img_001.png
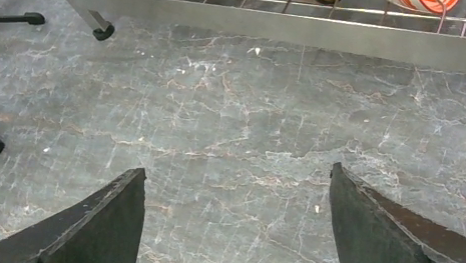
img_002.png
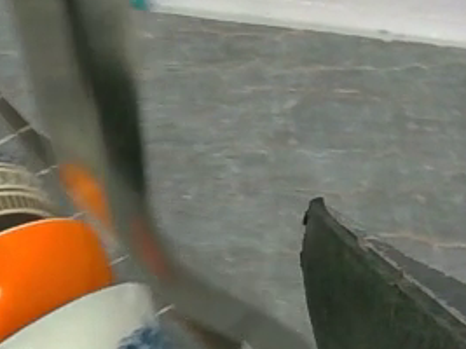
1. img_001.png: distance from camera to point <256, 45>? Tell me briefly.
Roughly 38.9 cm from the viewpoint.
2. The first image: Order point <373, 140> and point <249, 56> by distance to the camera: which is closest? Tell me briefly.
Point <373, 140>, I think.
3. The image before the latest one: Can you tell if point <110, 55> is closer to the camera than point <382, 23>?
nope
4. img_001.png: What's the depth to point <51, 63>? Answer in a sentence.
It's roughly 48.6 cm from the lens.
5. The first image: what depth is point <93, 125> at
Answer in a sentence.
I'd say 41.0 cm.
